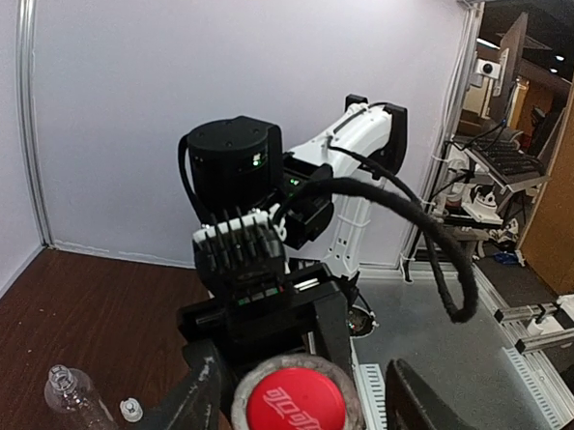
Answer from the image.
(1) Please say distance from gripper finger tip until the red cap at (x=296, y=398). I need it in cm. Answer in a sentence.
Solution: Distance from the claw tips to the red cap at (x=296, y=398) is estimated at 1.5 cm.
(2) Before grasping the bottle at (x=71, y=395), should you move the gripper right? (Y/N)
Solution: N
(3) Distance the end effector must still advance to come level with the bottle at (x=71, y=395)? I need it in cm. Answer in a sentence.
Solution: The gripper's remaining advance to be level with the bottle at (x=71, y=395) is 8.9 cm.
